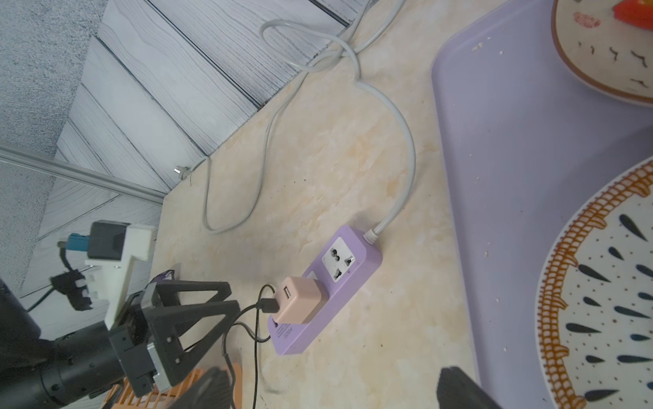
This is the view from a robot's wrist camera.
**what is distance of the spot at column 429, row 291 to the camera
Report lengths in m.**
0.225 m

**checking depth order, the spot at column 402, row 202 or the spot at column 558, row 145 nearer the camera?**
the spot at column 558, row 145

**Quick one: depth of the spot at column 355, row 264, in m?**
0.254 m

**Any idea how far the spot at column 88, row 90 is from the spot at column 366, row 323, in m?**
0.732 m

**Checking: how far is the spot at column 88, row 90 from my camera right now, in m?**
0.590 m

**I need the actual distance from the spot at column 456, row 194 to the spot at column 355, row 264, not the on-screen one. Report lengths in m.**
0.111 m

**In this picture, how far from the camera is the spot at column 456, row 194, in m?**
0.230 m

